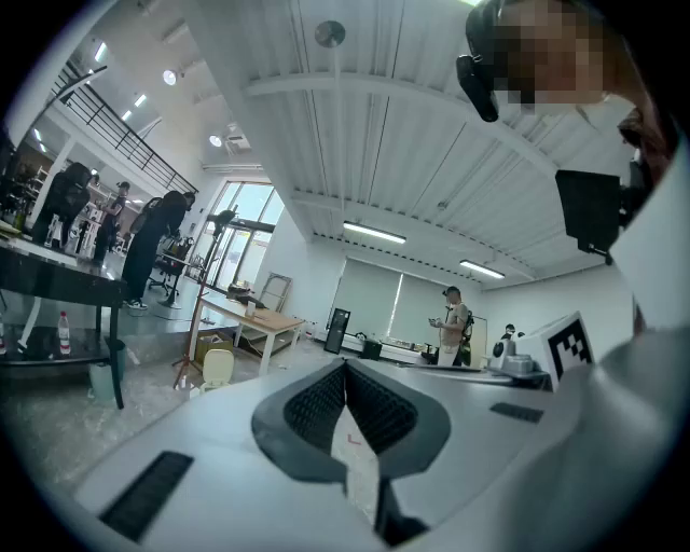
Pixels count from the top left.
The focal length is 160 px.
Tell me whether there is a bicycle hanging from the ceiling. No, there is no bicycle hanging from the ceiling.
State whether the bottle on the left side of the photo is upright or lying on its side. Standing upright
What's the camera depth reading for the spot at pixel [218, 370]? 2.6 ft
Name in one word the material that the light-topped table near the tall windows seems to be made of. Wood
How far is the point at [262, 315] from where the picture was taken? 5.7 ft
